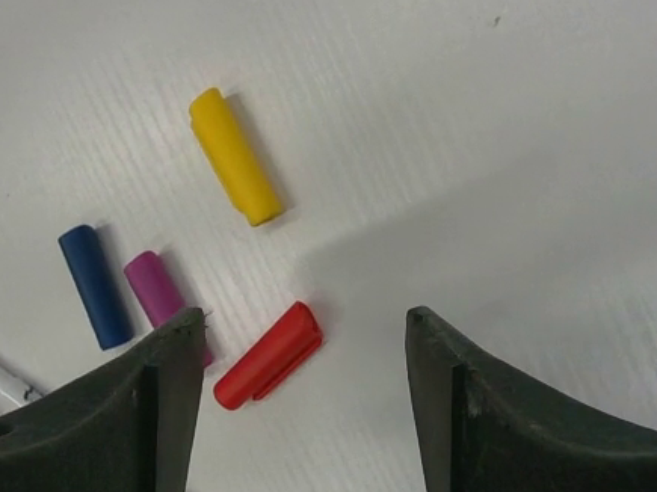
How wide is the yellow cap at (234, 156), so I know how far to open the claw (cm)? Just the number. 1.3
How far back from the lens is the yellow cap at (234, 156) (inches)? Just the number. 6.8
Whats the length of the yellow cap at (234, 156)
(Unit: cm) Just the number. 4.2
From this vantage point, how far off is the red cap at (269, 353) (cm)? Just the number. 18.0
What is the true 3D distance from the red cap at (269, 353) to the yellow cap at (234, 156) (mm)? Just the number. 60
